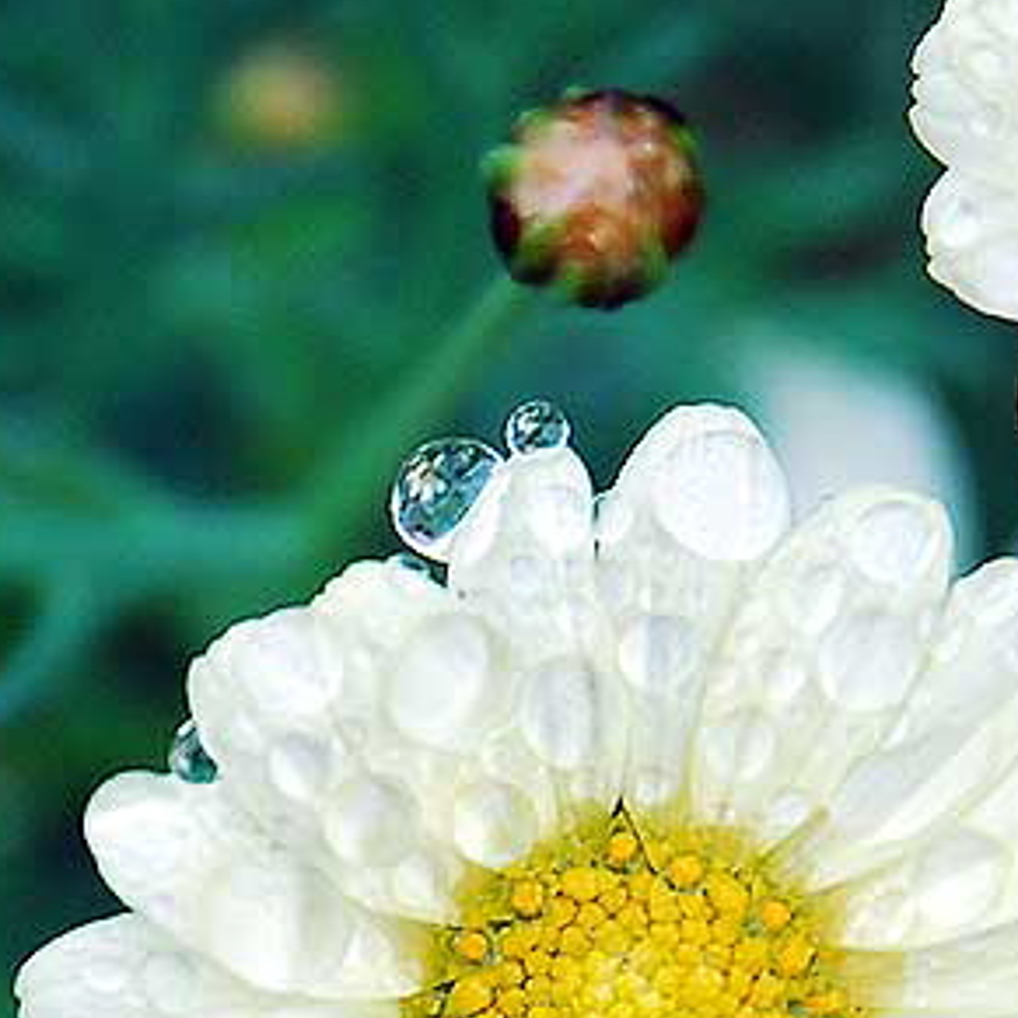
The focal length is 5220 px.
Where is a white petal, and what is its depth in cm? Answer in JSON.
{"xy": [680, 571], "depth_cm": 16.8}
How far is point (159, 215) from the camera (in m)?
0.25
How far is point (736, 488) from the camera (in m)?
0.17
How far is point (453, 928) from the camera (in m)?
0.17
